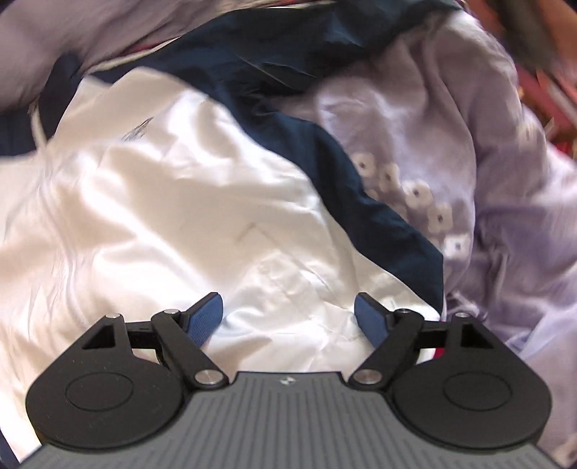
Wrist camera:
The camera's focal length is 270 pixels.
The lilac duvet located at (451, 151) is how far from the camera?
~20.0 centimeters.
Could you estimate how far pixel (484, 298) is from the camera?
~20.1 centimeters.
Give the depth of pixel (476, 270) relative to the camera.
~21.0 centimeters.
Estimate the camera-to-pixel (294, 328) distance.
~14.8 centimeters.
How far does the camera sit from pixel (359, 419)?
~4.5 centimeters.
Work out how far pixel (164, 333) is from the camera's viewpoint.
~8.1 centimeters.
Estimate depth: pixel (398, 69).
~22.9 centimeters.
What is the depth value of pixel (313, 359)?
~14.0 centimeters.
